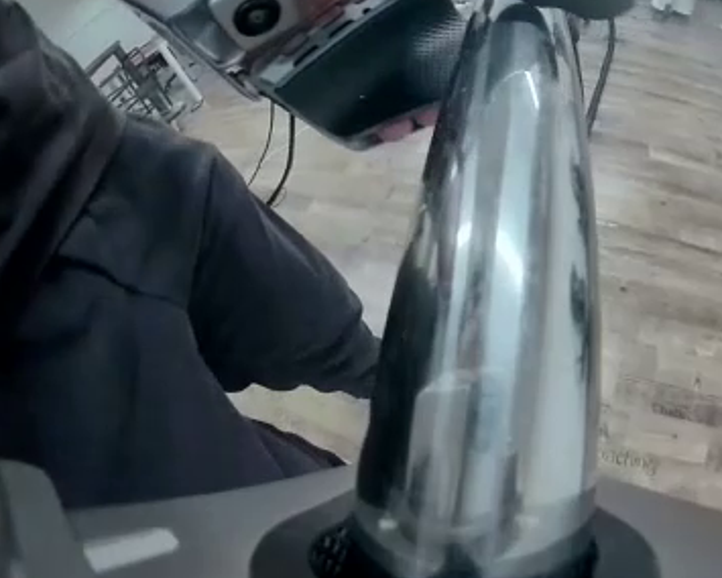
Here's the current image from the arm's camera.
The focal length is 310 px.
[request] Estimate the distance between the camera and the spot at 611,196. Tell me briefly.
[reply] 31.6 inches.
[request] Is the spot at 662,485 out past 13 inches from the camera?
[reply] Yes
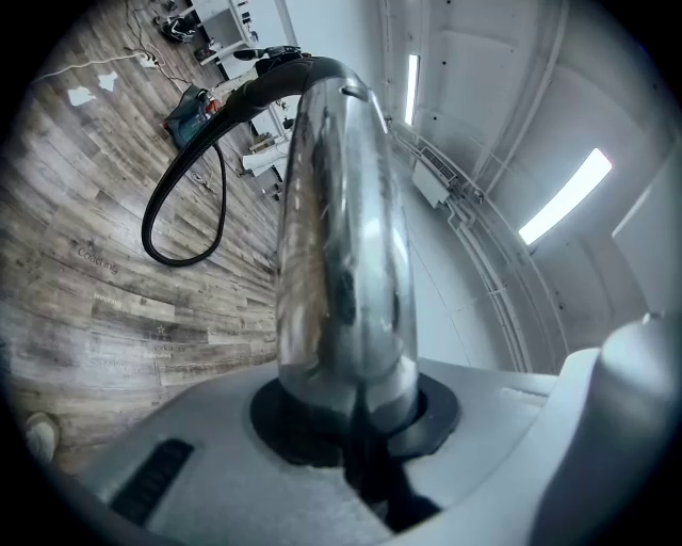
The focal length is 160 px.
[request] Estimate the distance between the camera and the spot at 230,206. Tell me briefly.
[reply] 55.3 inches.
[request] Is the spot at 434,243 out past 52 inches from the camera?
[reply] Yes
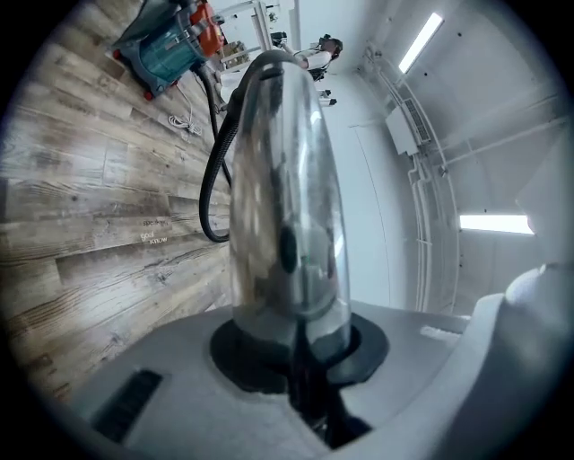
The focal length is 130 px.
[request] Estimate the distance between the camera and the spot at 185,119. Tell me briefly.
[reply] 23.4 inches.
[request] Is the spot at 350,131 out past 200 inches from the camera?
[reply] No
